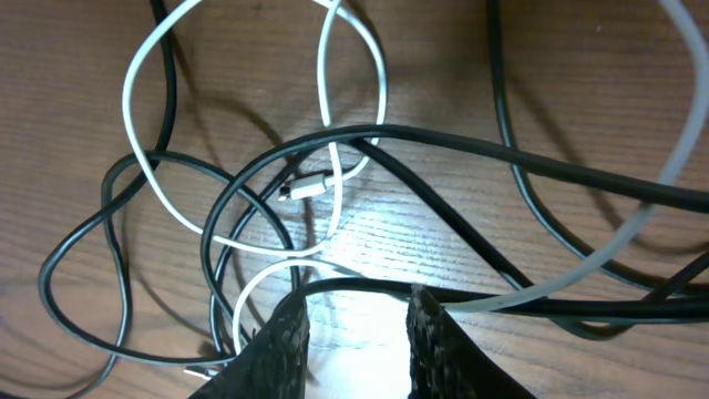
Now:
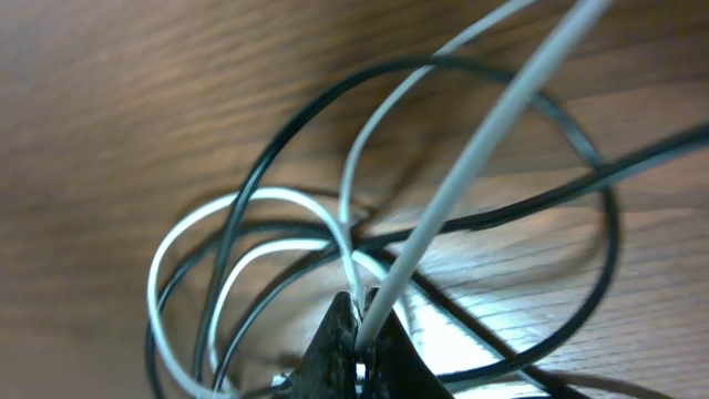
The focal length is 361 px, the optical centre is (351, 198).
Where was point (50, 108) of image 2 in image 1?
out of view
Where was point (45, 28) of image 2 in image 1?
out of view
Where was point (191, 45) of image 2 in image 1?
out of view
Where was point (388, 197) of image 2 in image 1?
out of view
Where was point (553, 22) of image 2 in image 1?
out of view
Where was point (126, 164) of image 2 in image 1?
out of view
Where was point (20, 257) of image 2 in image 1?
out of view
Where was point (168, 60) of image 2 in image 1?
out of view
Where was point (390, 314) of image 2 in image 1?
on the gripper
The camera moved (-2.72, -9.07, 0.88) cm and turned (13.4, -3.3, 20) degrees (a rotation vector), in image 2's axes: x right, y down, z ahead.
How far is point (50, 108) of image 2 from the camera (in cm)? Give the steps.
In image 1: out of view, so can't triangulate
Estimated depth ~ 17.8 cm
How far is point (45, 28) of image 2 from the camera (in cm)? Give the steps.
In image 1: out of view, so can't triangulate
Estimated depth ~ 17.3 cm
